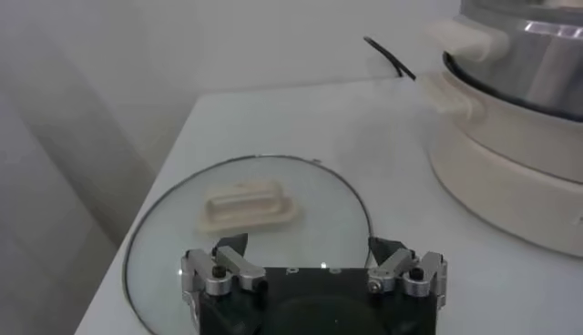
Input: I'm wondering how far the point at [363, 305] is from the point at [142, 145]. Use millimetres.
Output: Best guess: 741 mm.
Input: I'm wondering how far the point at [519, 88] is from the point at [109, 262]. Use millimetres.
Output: Best guess: 871 mm.
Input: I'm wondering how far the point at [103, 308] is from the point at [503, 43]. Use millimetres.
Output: Best guess: 452 mm.
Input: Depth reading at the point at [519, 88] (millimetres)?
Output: 267 mm or so.
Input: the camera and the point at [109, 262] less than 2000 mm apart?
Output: Yes
